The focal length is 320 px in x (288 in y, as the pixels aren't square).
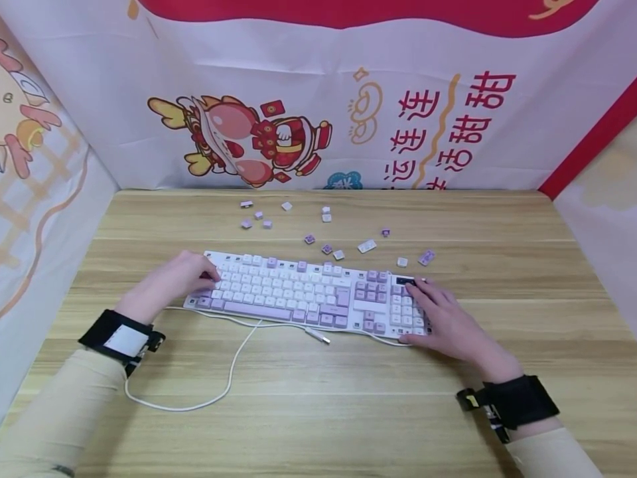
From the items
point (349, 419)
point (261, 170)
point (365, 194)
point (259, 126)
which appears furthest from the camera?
point (365, 194)

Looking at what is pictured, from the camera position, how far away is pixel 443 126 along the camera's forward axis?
0.621 metres

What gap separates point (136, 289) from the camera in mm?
428

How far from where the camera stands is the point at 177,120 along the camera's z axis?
0.618 m

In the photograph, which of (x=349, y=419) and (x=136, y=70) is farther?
(x=136, y=70)

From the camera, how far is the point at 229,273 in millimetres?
579

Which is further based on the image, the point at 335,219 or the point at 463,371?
the point at 335,219

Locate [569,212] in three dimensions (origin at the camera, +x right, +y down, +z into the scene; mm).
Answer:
(534, -62, 702)

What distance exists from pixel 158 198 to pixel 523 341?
786mm

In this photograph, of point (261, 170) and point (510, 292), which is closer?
point (510, 292)

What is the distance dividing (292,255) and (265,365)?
0.227 m

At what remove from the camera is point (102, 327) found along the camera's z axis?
0.386 m

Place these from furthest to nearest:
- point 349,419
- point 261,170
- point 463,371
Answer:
point 261,170
point 463,371
point 349,419

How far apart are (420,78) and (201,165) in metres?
0.489

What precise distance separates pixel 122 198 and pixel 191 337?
41.1 centimetres

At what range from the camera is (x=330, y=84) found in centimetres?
52.6

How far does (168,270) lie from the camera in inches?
17.50

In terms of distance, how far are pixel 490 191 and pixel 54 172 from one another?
902mm

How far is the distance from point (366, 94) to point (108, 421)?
0.713 metres

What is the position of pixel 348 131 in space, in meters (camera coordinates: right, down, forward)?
(0.058, -0.235, 0.631)

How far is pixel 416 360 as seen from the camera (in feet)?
1.744

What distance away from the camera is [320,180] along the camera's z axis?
29.23 inches

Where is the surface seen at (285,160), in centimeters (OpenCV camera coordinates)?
(-6.9, -18.0, 66.1)
